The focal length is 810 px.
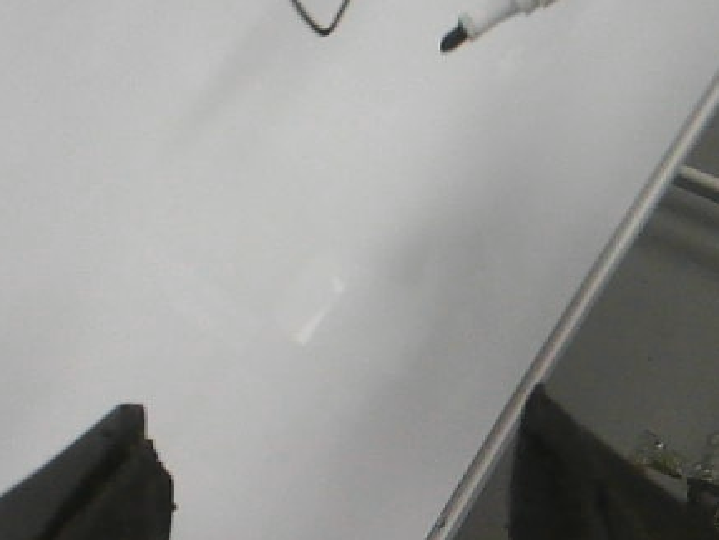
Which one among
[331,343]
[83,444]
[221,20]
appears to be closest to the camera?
[83,444]

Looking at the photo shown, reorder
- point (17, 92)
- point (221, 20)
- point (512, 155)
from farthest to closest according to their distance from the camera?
point (512, 155) → point (221, 20) → point (17, 92)

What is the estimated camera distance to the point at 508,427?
18.26 inches

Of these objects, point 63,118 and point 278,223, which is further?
point 278,223

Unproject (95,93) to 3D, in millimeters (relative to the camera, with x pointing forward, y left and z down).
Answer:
(299, 97, -65)

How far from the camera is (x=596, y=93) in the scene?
469mm

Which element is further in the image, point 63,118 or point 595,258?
point 595,258

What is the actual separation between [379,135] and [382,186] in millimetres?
24

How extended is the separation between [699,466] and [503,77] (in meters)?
0.855

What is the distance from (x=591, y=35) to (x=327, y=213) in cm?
19.8

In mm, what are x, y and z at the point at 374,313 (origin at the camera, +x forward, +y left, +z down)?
(395, -7, 21)

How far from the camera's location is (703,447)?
43.56 inches

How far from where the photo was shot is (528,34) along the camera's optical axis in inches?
16.79

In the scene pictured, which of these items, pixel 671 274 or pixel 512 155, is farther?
pixel 671 274

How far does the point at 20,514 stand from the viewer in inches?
3.22

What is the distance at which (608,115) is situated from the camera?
1.575 feet

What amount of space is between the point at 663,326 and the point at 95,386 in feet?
3.362

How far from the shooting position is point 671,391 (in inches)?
45.08

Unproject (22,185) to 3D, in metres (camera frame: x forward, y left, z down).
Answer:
(0.286, 0.119, -0.030)

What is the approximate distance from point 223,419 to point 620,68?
30.5 cm

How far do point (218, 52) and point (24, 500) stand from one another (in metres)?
0.265

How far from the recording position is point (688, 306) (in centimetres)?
119.0

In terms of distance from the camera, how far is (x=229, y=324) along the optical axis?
0.346m
